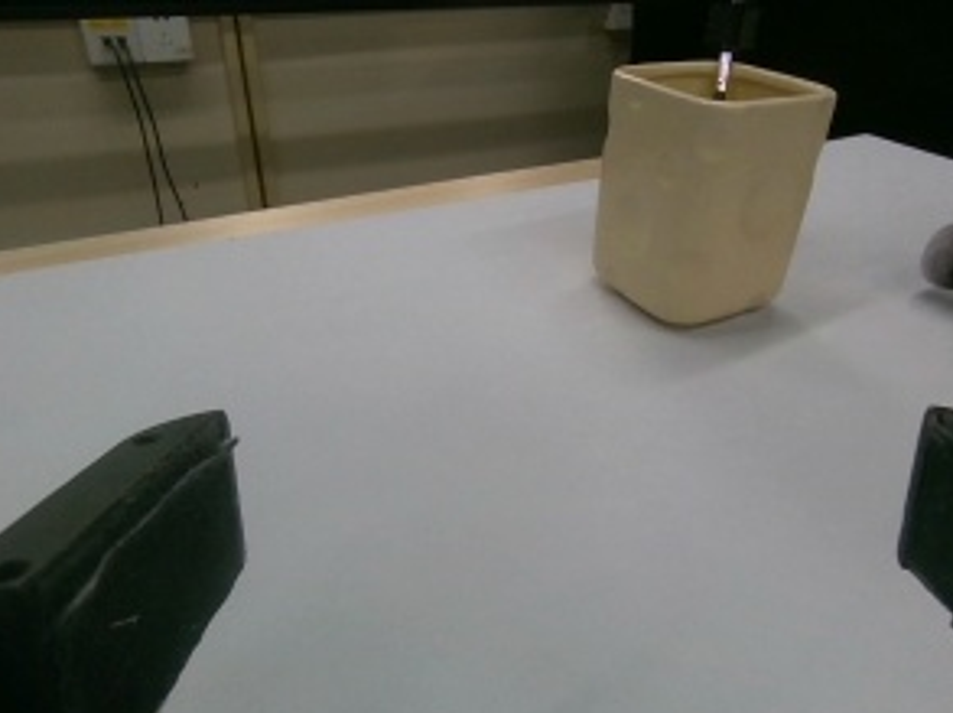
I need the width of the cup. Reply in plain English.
The span of the cup from edge to edge is 99 millimeters.
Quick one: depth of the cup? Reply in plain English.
The distance between the lens and the cup is 303 millimeters.
